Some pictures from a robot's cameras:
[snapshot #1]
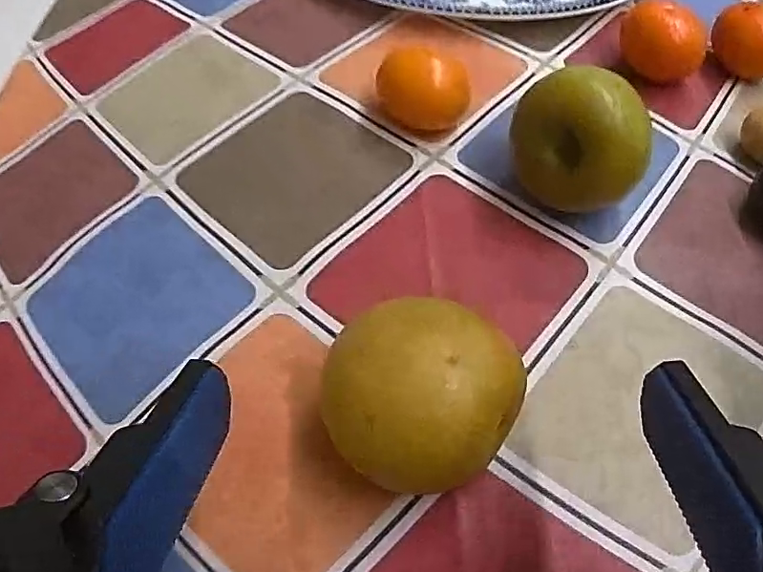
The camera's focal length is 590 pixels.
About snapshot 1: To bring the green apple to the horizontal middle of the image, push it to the left.
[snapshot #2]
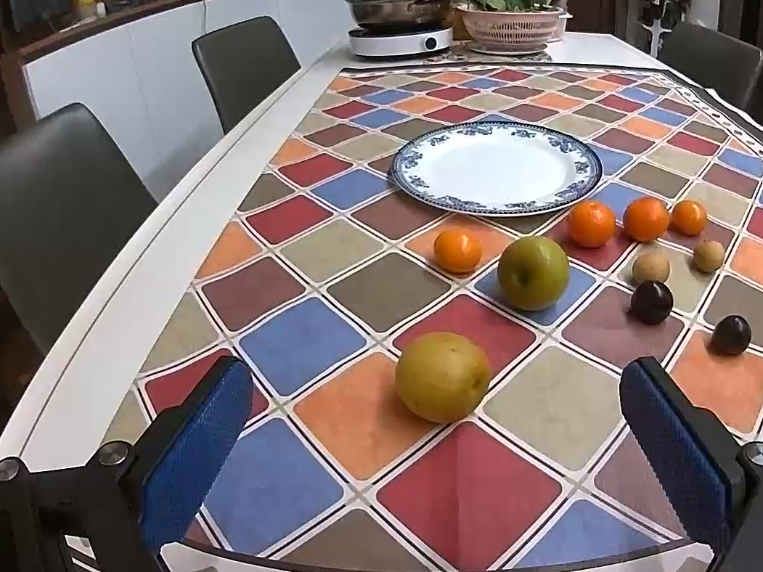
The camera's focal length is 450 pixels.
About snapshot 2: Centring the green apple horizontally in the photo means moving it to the left.
